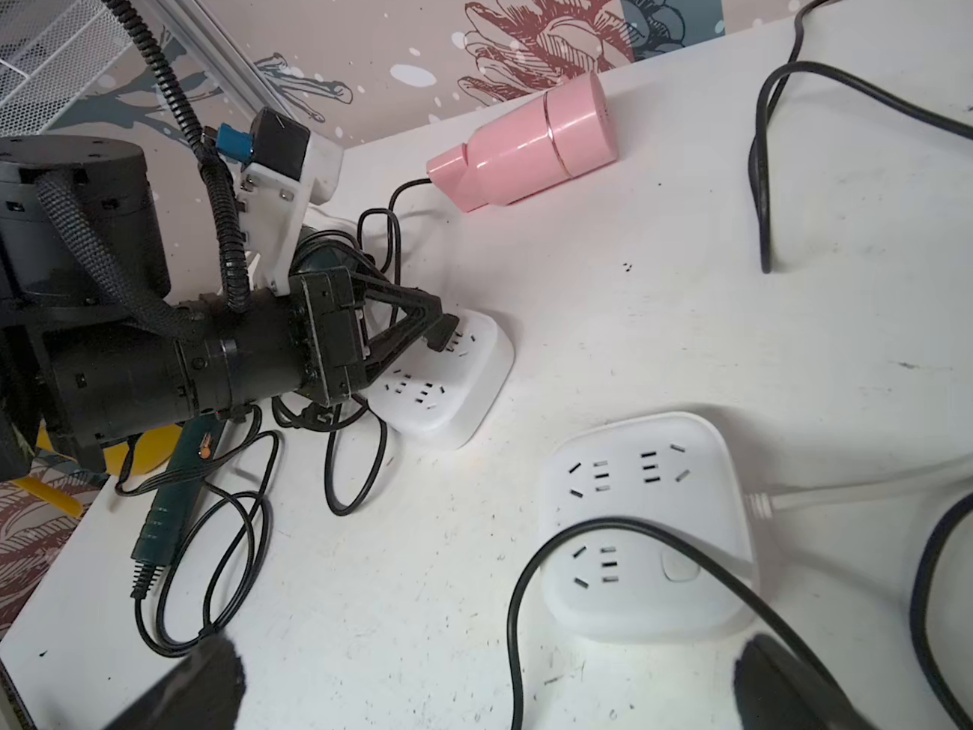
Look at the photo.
Along the line the hand is pointing, how far ahead of the fingertips does the white power strip seen at 434,393 lie, in mm? Return JSON. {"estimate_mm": 247}
The gripper must shift which way to line up with the white power strip seen at 434,393, left or right? Return JSON. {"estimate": "left"}
